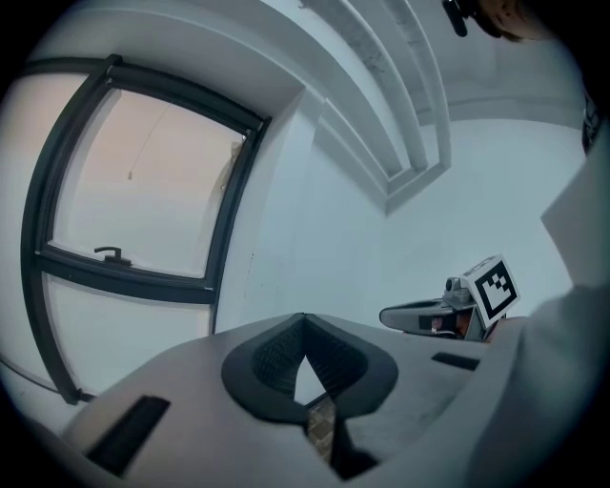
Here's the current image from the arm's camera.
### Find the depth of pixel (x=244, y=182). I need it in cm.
Looks like 57.1 cm.

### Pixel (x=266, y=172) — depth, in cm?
I'd say 42.9 cm.

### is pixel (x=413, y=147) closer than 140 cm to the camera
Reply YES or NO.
YES

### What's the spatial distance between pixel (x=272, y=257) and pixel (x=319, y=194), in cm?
roughly 33.7 cm

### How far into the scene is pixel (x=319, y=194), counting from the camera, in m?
That's 0.579 m.

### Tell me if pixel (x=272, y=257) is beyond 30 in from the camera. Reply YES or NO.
NO

